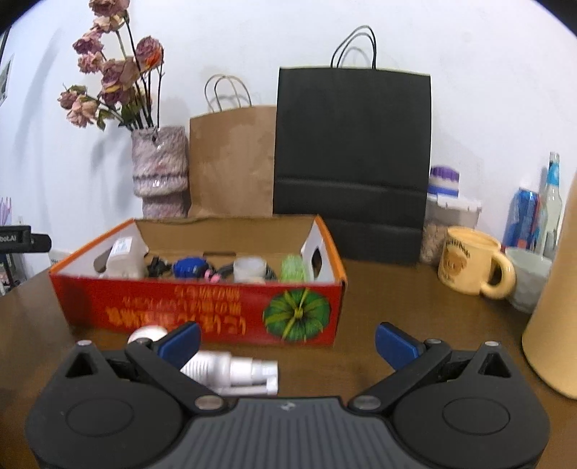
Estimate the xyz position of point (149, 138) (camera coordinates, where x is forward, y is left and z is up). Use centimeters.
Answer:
(44.9, 28.4, 24.6)

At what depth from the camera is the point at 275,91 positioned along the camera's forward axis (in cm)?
47.7

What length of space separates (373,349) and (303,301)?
8.9 centimetres

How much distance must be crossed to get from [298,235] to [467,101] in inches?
17.74

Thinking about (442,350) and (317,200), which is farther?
(317,200)

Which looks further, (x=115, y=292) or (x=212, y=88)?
(x=212, y=88)

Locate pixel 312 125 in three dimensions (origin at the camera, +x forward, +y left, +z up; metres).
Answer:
(0.391, -0.036, 0.217)

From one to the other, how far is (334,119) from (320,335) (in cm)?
32.6

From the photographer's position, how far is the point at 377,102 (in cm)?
35.0

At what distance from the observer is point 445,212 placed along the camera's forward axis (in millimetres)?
386

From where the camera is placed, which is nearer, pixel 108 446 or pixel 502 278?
pixel 108 446

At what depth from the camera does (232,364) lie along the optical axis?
0.625ft

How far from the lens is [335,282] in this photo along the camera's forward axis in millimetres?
233

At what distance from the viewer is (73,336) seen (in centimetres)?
22.3

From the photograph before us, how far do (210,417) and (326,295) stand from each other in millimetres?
180

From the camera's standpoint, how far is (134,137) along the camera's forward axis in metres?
0.450

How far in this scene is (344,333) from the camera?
26.7 centimetres

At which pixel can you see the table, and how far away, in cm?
[397, 299], 32.6 cm

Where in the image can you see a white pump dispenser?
(231, 372)
